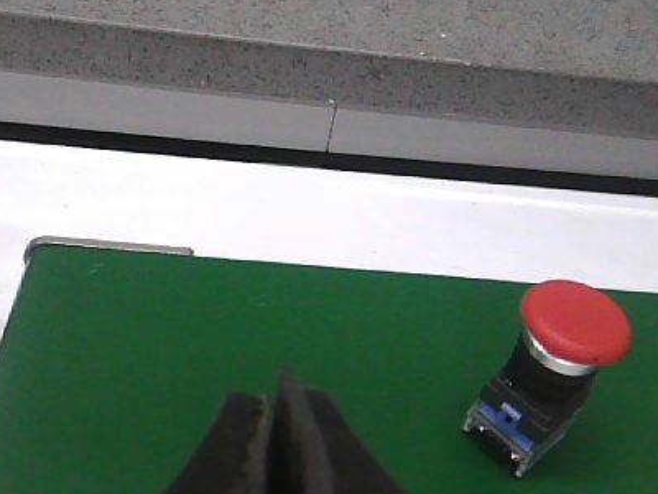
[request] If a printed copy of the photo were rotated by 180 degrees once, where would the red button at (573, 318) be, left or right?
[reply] Left.
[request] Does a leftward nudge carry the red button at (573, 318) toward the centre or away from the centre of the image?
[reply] Toward the centre.
